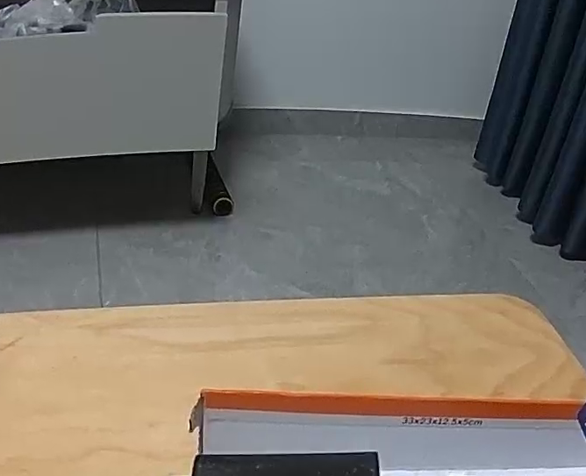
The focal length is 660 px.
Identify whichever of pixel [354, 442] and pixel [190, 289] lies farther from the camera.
pixel [190, 289]

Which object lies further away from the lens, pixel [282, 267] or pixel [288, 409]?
pixel [282, 267]

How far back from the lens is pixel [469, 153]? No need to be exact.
1.71 meters

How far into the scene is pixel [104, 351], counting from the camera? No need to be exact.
0.35 meters

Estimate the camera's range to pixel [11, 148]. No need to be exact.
0.97 meters

